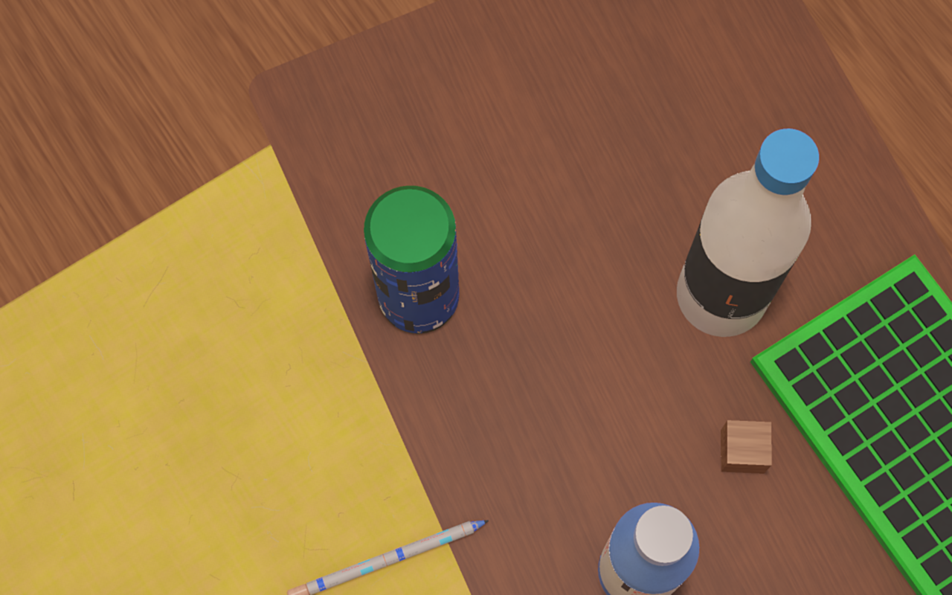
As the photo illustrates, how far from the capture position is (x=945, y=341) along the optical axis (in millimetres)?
973

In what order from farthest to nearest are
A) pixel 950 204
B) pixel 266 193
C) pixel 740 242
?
pixel 950 204
pixel 266 193
pixel 740 242

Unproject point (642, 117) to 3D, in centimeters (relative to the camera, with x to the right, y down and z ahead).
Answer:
(11.4, -12.3, 103.9)

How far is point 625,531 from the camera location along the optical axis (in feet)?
2.746

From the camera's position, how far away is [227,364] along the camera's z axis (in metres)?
0.989

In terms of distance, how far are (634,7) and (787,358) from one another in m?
0.273

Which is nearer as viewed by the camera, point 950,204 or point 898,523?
point 898,523

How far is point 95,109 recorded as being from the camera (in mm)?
1704

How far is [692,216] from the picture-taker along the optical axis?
1017 millimetres

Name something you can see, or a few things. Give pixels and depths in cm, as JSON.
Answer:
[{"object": "pen", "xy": [387, 558], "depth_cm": 94.2}, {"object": "bottle", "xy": [749, 238], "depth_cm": 84.2}]

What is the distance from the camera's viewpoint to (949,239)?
1652mm

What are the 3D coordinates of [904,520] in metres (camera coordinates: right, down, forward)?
(0.264, 0.137, 0.938)

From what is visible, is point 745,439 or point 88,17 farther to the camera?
point 88,17

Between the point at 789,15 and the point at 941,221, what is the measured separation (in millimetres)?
672

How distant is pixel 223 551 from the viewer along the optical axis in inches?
37.49

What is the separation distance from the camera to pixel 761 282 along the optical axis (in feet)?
2.904

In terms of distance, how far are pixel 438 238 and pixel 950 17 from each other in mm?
1066

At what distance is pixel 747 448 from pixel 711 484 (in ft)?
0.123
